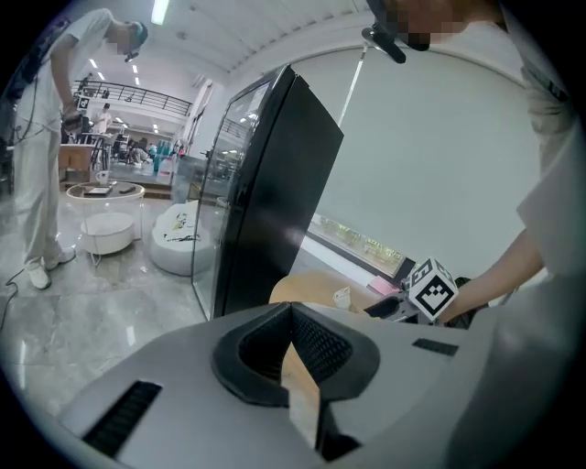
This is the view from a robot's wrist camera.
viewer distance to point (415, 217): 67 cm
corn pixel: Not in view
pixel of the tall black cabinet: (266, 201)
distance camera to point (260, 108): 28 cm
